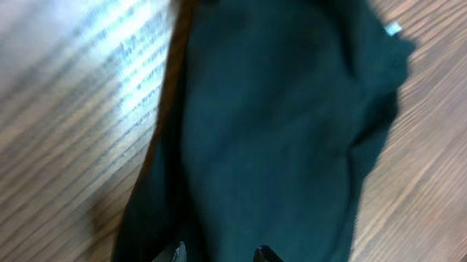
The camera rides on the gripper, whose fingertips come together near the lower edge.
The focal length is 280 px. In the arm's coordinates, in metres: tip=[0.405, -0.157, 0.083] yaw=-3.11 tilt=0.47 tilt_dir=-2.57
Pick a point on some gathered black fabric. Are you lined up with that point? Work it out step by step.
Gathered black fabric: pixel (277, 126)
Spot straight below the gripper: (162, 180)
Gap right in the image ≈ 0.084 m
Gap up in the image ≈ 0.030 m
Image right, in the arm's axes = (cos(yaw), sin(yaw)) = (cos(-3.11), sin(-3.11)) = (-1.000, -0.032)
Image up, in the arm's axes = (-sin(yaw), cos(yaw)) = (0.032, -1.000)
Move = gap right * image right + gap up * image up = 0.084 * (-1.000, -0.032) + 0.030 * (0.032, -1.000) = (-0.083, -0.033) m
Goal = tip + move = (0.405, -0.157) + (-0.083, -0.033) = (0.322, -0.190) m
Distance to move = sqrt((-0.083)^2 + (-0.033)^2) = 0.089 m
Lined up (within 0.02 m)? 0.089 >= 0.02, so no
